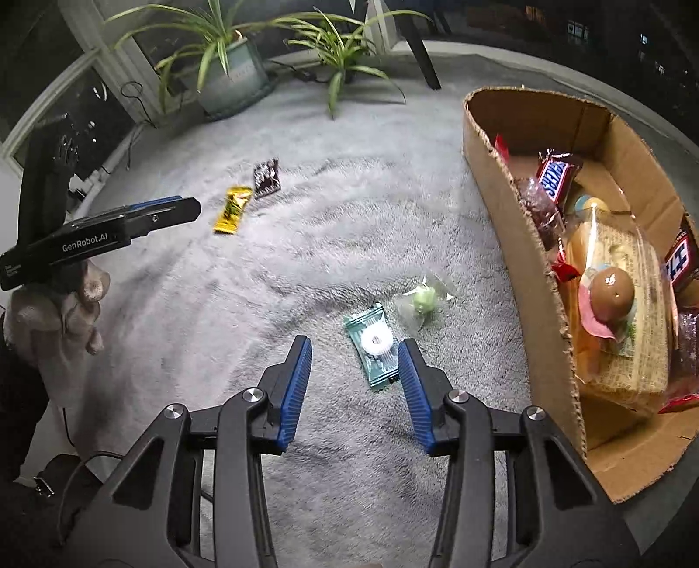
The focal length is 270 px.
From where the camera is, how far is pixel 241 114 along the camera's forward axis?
344 mm

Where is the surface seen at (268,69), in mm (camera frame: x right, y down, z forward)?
(-167, -422, 411)

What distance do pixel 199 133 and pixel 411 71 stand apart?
35.4 centimetres

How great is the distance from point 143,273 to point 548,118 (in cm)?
43.1

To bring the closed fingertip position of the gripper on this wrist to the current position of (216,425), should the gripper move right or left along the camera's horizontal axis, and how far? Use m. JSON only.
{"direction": "left", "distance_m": 0.038}

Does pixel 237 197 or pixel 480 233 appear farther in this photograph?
pixel 237 197

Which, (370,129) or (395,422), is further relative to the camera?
(370,129)

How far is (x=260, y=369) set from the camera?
16.2 centimetres

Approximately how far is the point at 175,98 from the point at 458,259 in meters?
0.892

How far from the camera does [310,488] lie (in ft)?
0.399

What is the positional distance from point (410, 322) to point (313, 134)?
0.727 feet

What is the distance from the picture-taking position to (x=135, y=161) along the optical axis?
439 millimetres

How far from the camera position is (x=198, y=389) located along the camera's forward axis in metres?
0.165

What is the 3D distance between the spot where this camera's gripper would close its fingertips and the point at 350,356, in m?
0.026

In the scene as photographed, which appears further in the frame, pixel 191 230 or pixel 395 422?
pixel 191 230

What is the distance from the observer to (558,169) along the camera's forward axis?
0.465ft

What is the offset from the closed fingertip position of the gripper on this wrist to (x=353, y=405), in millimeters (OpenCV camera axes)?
(1, 36, 11)

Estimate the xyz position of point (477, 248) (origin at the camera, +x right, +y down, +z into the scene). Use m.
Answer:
(0.084, -0.019, 0.163)

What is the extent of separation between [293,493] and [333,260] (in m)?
0.157

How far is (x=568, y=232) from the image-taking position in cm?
14.5

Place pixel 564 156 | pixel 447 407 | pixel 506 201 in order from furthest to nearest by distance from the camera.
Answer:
1. pixel 564 156
2. pixel 506 201
3. pixel 447 407

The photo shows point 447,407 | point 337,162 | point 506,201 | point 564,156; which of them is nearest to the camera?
point 447,407

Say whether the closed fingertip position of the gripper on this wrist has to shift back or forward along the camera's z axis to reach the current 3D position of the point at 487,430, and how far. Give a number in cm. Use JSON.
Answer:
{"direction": "back", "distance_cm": 7.3}

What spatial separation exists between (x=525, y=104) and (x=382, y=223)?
0.159 metres

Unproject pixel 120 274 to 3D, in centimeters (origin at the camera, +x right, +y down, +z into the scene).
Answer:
(-29.8, -0.3, 25.6)

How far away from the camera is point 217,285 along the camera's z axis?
20.1cm

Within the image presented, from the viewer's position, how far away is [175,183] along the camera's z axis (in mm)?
303
